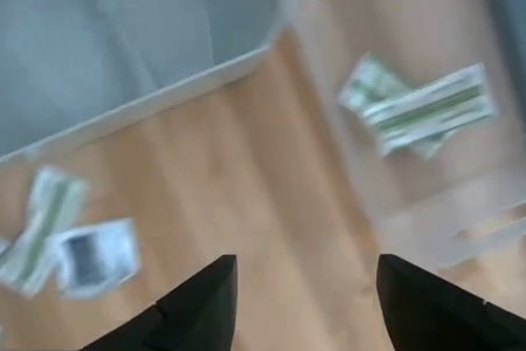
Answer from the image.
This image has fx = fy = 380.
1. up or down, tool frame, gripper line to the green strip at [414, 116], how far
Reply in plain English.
Jog 2.2 centimeters up.
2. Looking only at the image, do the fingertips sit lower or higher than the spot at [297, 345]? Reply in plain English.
The fingertips are higher in the image.
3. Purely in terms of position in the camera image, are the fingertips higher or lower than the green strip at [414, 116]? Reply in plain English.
The fingertips are lower in the camera image.
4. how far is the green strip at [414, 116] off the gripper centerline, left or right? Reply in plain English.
Maybe 7.9 centimeters to the right.
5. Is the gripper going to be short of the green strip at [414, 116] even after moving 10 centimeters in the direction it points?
Yes
